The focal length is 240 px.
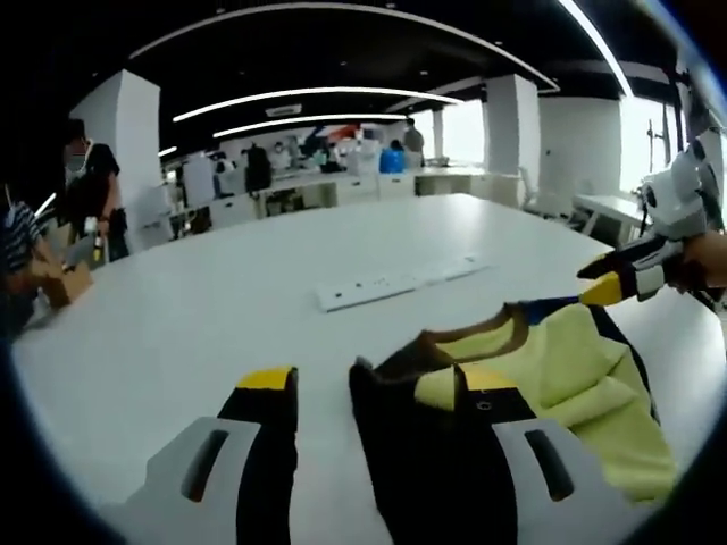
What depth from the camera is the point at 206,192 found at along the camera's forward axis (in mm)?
1642

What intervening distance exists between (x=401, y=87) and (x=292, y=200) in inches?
135.39

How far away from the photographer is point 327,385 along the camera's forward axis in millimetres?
193

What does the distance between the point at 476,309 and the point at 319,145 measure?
5.90m

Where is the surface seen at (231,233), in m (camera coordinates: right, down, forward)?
(-0.455, -0.111, 0.665)

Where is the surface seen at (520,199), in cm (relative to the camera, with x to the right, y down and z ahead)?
(212.2, -99.8, 293.3)

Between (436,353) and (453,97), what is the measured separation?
5872 mm

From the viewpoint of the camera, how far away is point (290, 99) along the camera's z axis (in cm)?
412.3

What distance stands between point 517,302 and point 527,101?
4.50 metres

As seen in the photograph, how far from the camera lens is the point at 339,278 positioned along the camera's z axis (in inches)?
14.48

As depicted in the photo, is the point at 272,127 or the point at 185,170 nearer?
the point at 185,170

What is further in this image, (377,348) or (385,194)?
(385,194)

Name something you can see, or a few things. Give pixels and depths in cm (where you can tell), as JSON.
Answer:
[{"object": "long white power strip", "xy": [398, 282], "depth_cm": 34.9}, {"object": "garment", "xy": [568, 363]}]

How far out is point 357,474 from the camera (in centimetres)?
12.1

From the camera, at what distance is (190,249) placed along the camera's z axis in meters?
0.57

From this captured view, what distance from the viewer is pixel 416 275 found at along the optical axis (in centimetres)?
36.3

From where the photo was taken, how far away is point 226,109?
3.57 metres

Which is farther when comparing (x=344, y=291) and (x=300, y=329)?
(x=344, y=291)
